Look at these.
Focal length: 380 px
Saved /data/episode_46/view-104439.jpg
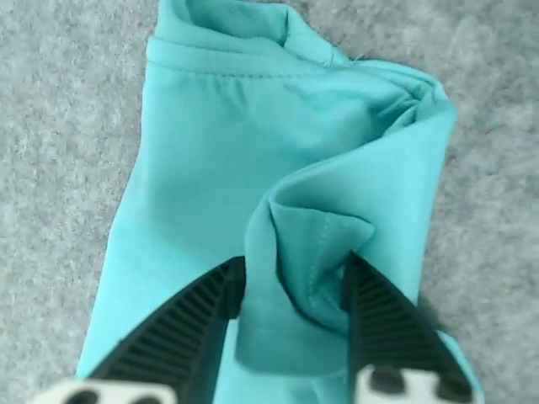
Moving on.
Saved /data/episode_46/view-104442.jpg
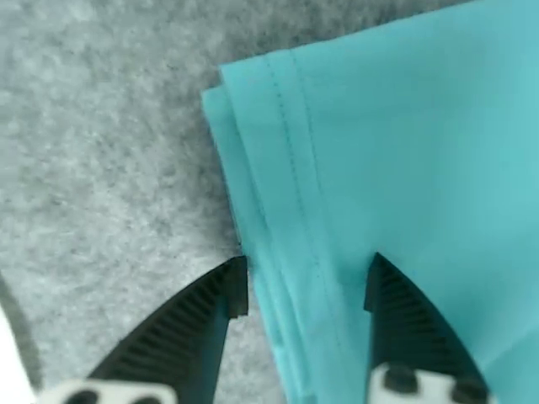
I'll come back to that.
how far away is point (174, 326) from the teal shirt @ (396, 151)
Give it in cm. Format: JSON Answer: {"result_cm": 7.6}
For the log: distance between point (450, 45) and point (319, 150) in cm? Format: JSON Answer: {"result_cm": 4.5}
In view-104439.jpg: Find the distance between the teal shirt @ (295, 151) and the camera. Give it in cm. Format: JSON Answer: {"result_cm": 13.9}
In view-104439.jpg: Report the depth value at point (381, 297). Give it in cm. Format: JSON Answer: {"result_cm": 10.4}
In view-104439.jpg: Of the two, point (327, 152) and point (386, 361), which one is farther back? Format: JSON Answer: {"result": "point (327, 152)"}
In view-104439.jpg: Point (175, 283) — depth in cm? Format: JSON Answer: {"result_cm": 15.6}
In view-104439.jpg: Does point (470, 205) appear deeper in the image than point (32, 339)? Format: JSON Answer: {"result": false}
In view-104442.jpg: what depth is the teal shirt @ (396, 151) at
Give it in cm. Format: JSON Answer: {"result_cm": 10.8}
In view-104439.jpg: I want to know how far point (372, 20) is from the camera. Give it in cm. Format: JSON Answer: {"result_cm": 14.0}
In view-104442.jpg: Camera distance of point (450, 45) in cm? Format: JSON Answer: {"result_cm": 10.3}
